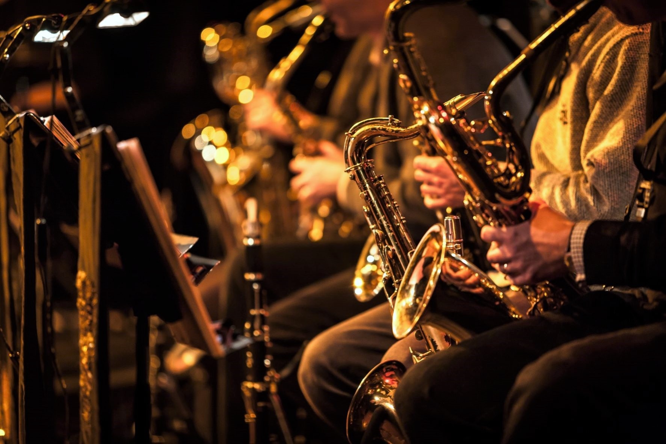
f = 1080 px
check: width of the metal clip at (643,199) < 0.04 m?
yes
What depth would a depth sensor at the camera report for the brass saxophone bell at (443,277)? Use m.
1.63
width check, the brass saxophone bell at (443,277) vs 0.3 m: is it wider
no
